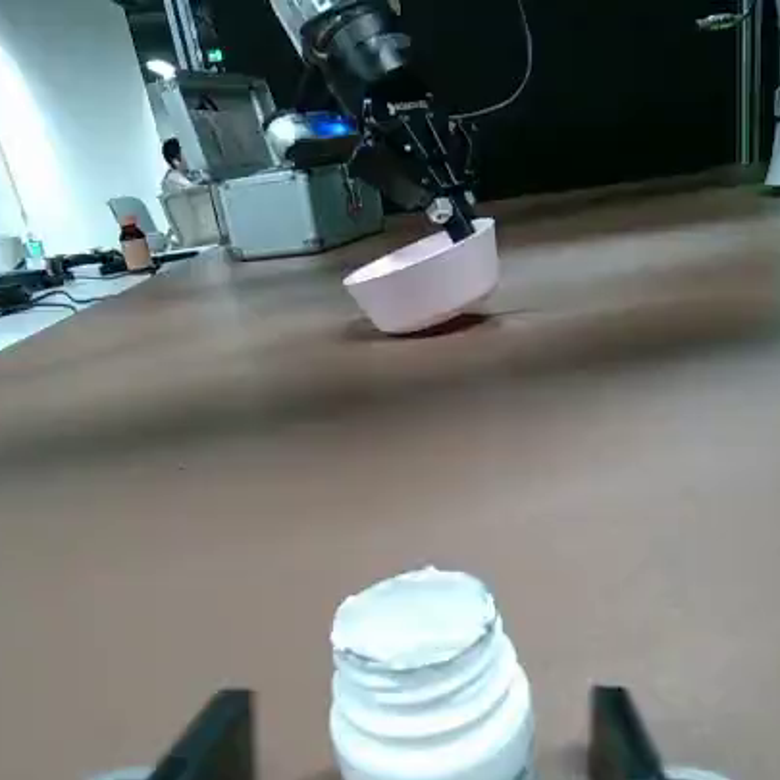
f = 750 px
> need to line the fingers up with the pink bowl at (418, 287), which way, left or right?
left
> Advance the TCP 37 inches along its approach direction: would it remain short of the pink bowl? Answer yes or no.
no
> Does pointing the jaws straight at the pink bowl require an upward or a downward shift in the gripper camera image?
up
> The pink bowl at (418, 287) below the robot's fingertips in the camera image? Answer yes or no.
no
